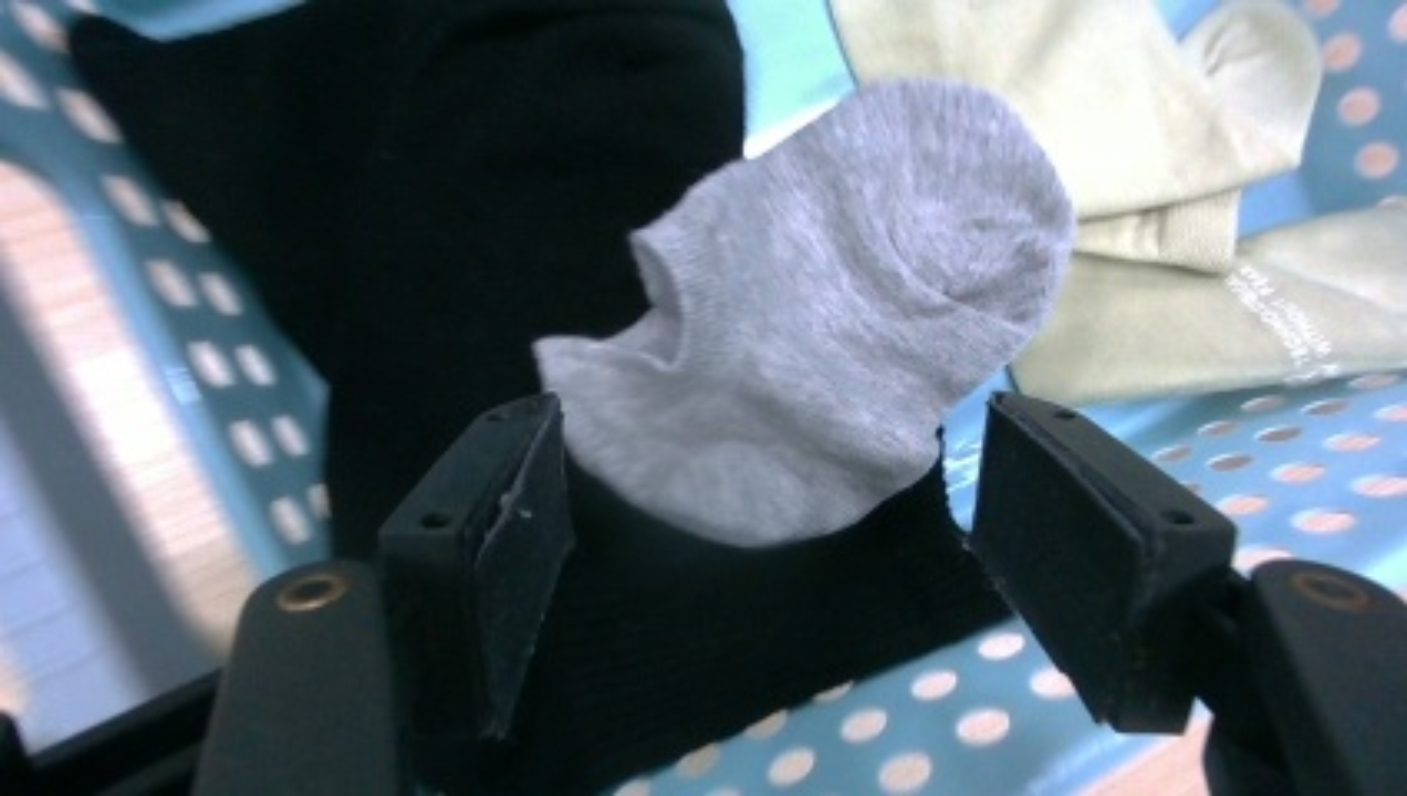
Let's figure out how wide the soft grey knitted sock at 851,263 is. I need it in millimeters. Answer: around 77 mm
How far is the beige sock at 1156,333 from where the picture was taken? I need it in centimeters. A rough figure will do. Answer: around 18 cm
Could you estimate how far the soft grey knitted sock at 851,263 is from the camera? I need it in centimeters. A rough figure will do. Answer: around 17 cm
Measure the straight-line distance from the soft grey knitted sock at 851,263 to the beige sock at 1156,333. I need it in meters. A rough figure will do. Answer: around 0.08 m
